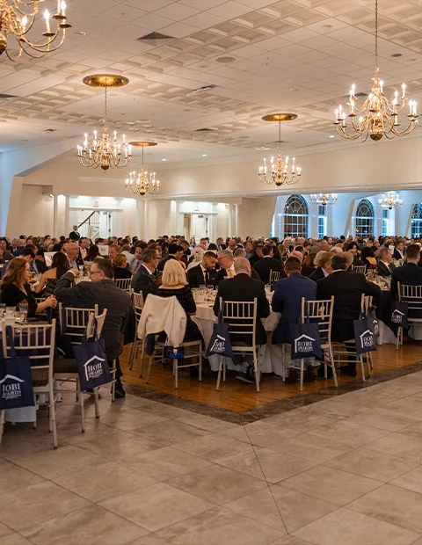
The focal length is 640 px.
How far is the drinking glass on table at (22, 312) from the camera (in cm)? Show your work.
Opposite edges: (23, 301), (23, 321)
Physical span ≈ 19.2 cm
Span in the image = 321 - 301 = 20 px
Distance = focal length · physical span / span in the image = 640 · 19.2 / 20 = 614.4 cm
